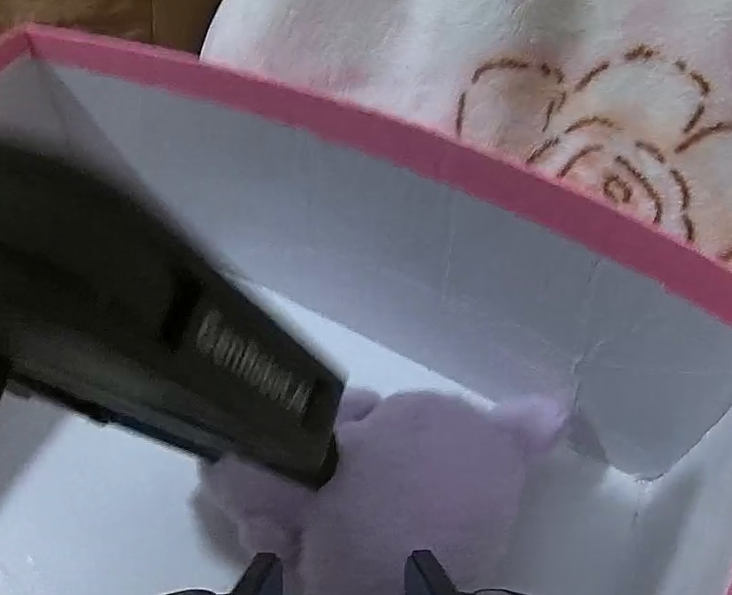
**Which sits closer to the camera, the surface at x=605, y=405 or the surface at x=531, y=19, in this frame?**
The surface at x=531, y=19.

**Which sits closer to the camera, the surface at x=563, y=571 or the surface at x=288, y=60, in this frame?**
The surface at x=563, y=571.

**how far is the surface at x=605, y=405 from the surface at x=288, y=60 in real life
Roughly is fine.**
~6 inches.

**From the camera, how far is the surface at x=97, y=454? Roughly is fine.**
~9 inches.

